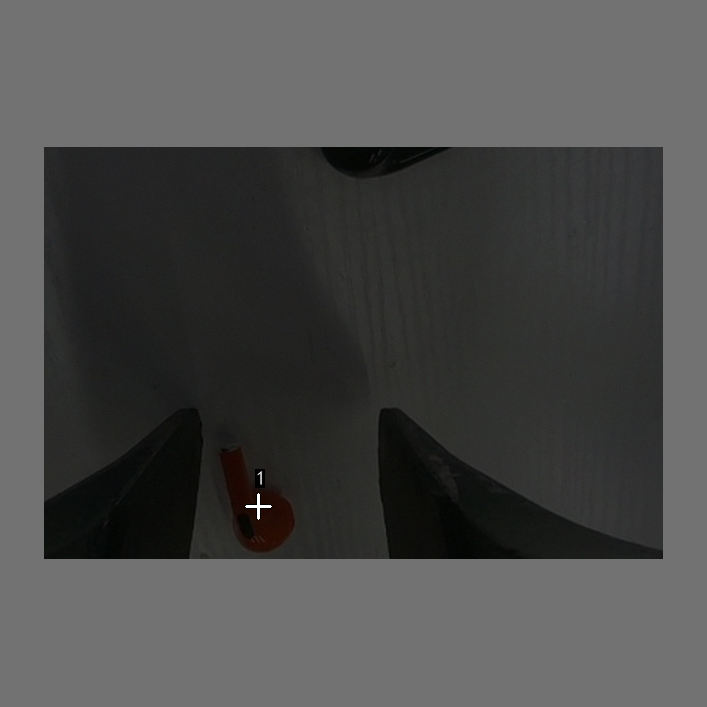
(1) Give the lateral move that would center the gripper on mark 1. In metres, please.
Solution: Left 0.008 m.
